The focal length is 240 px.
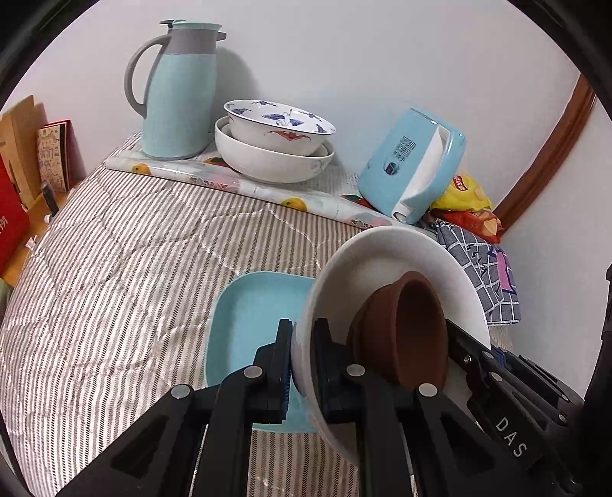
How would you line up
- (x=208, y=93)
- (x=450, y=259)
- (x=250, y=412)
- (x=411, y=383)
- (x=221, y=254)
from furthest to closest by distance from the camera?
1. (x=208, y=93)
2. (x=221, y=254)
3. (x=450, y=259)
4. (x=411, y=383)
5. (x=250, y=412)

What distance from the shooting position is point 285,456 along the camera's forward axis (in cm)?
14.3

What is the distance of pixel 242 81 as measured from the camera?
349 mm

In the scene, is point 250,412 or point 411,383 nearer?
point 250,412

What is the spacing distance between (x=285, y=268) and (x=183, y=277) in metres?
0.116

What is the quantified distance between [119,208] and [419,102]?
55.3 cm

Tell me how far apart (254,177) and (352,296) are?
25.3 cm

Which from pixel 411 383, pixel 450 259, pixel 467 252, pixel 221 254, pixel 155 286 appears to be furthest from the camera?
pixel 467 252

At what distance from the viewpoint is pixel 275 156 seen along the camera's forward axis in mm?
275

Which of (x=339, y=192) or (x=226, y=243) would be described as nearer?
(x=226, y=243)

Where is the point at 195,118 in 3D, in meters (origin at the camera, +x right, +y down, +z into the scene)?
(-0.171, -0.208, 0.302)

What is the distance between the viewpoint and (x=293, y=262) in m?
0.283

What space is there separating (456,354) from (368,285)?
7.0 cm

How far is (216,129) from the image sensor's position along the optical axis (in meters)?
0.281

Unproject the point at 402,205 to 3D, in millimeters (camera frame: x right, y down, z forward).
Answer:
(161, -73, 369)

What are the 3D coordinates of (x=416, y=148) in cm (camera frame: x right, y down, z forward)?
(17.4, -16.1, 32.1)

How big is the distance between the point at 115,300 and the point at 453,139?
0.456 m

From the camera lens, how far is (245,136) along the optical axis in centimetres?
28.7

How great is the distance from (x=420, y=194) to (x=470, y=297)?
23.5 cm

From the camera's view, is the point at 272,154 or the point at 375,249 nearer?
the point at 375,249

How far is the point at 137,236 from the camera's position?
0.750 ft

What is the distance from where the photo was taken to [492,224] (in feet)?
1.261

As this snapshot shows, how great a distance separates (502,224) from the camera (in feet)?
1.764
